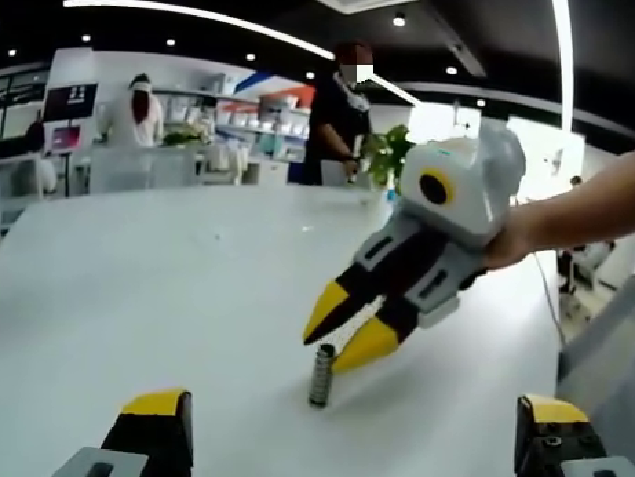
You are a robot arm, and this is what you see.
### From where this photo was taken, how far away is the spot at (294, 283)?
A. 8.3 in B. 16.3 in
B

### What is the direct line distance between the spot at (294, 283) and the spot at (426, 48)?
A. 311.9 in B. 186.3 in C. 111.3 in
B

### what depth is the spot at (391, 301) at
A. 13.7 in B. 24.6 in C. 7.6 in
C

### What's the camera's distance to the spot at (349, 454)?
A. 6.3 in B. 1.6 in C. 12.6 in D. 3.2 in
A

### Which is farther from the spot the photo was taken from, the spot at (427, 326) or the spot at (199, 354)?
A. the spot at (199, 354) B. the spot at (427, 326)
A

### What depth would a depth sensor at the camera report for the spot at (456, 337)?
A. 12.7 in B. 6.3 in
A

